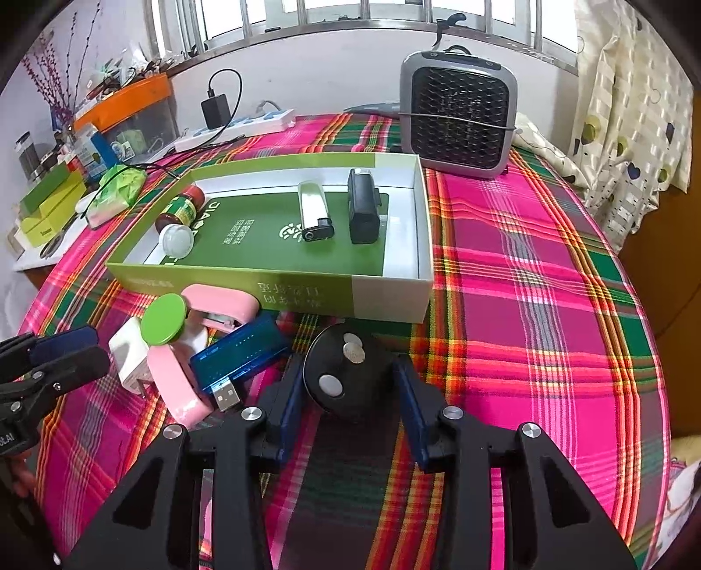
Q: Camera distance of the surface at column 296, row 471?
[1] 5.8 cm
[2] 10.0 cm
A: 2
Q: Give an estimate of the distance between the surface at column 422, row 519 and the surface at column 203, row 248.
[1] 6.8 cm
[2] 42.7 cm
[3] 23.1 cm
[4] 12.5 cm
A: 3
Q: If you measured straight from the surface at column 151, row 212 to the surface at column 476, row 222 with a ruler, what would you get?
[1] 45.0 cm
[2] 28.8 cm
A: 2
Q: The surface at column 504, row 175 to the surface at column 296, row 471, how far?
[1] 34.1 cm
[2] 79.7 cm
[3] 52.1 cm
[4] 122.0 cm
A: 1
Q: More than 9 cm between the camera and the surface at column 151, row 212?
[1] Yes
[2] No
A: 1
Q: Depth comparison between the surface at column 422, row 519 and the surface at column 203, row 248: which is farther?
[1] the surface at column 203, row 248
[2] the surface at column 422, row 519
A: 1
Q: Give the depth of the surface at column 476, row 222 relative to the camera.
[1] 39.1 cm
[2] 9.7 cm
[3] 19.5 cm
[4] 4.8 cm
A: 3
